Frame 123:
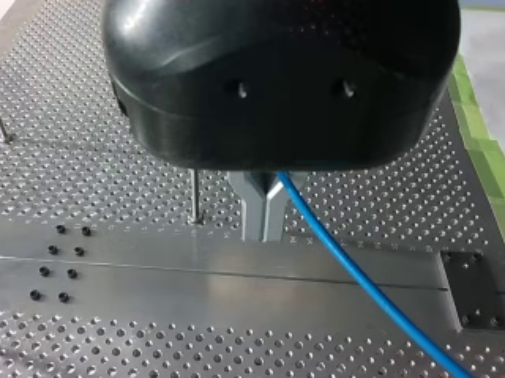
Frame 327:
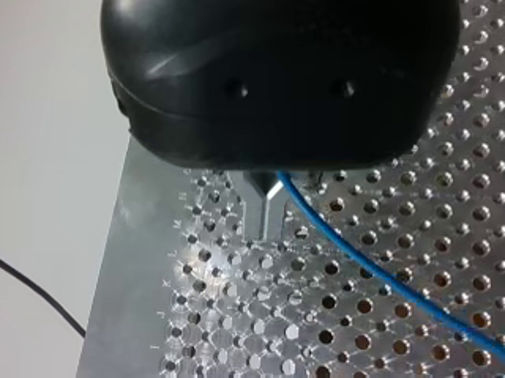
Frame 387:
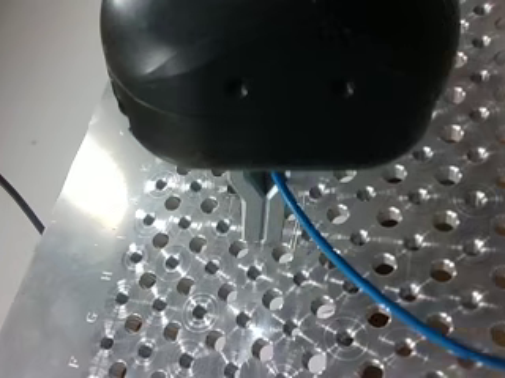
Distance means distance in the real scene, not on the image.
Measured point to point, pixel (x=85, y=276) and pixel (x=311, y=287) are 111 millimeters apart.
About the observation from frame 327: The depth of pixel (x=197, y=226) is 315 millimeters.
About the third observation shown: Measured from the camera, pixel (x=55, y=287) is 231 millimeters away.
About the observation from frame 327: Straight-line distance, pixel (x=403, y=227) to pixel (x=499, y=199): 56 millimeters.
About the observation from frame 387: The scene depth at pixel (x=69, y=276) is 232 millimeters.
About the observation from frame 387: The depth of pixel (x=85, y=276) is 229 millimeters.
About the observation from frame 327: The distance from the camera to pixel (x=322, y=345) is 276 millimeters.
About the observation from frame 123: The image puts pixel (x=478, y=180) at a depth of 668 millimeters.
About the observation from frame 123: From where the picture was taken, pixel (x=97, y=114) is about 716 millimeters away.
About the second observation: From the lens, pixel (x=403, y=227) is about 289 millimeters away.
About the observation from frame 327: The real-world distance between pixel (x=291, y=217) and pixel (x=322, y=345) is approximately 78 millimeters.
